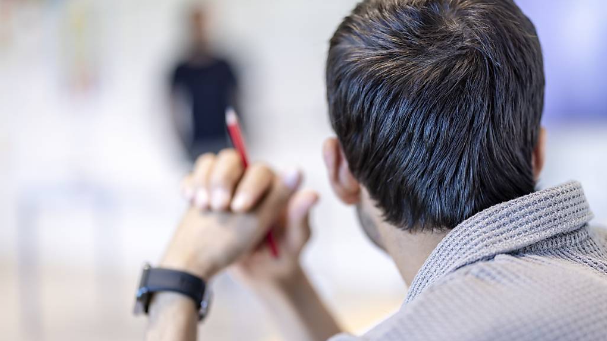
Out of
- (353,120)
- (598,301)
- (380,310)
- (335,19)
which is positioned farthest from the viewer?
(335,19)

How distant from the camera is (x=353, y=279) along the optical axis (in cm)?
331

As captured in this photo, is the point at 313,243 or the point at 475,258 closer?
the point at 475,258

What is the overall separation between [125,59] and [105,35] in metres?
0.22

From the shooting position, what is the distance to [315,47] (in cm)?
321

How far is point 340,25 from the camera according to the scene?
2.14 feet

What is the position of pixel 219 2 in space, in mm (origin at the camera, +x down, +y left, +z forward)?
(-1040, 515, 3506)

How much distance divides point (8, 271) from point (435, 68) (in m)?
4.17

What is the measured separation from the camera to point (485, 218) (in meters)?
0.49

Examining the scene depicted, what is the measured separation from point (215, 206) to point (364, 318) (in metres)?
1.16

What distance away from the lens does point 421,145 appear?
568mm

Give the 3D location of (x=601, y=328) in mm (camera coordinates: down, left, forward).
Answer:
(117, -221, 422)

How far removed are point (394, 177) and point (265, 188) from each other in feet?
0.94

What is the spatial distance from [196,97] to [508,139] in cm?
289

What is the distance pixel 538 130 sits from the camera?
65 cm

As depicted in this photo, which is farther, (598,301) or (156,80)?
(156,80)

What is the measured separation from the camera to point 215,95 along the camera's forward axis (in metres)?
3.31

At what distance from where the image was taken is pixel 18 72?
4066 mm

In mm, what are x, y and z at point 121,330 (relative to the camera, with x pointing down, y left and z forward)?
(777, 885, 2768)

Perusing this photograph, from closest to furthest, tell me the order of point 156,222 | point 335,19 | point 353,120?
point 353,120 < point 335,19 < point 156,222

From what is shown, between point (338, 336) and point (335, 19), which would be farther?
point (335, 19)

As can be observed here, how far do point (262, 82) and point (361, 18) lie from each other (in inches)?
111

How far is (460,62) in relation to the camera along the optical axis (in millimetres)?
553
